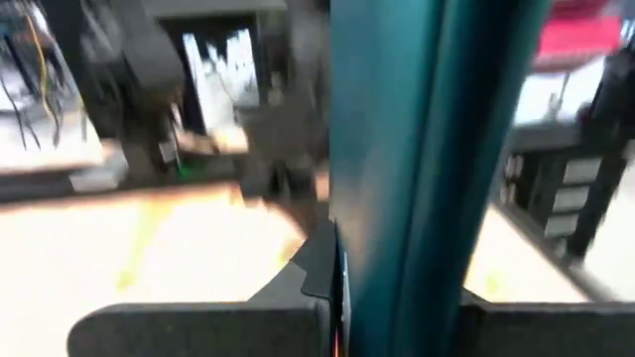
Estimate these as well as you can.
between the teal slab near (398, 247) and the spot at pixel (43, 297) which is further from camera

The spot at pixel (43, 297), by depth.

between the spot at pixel (105, 302) and the spot at pixel (113, 196) which is further from camera

The spot at pixel (113, 196), by depth.

between the spot at pixel (8, 191) and the spot at pixel (289, 226) which is further from camera

The spot at pixel (8, 191), by depth.

between the spot at pixel (40, 285) and the spot at pixel (101, 111) which is further from camera

The spot at pixel (101, 111), by depth.

Could you work out the distance between the spot at pixel (289, 226) and the teal slab near (398, 247)? Answer in centimeters.

approx 23.5 centimetres

